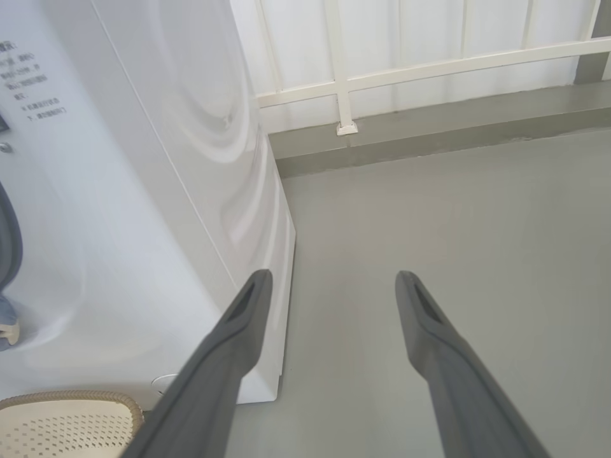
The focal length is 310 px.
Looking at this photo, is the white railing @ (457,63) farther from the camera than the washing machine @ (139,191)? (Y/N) Y.
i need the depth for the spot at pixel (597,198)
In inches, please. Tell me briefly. The z-distance from the camera to the spot at pixel (597,198) is 24.2 inches.
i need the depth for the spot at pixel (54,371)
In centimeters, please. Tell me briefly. In camera coordinates, the spot at pixel (54,371) has a depth of 39.0 centimeters.
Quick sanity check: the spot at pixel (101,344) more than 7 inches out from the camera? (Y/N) Y.
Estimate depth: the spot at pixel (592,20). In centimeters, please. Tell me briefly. From where the picture was taken, the spot at pixel (592,20) is about 81.9 centimeters away.
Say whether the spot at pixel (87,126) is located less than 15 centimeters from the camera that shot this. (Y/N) N.
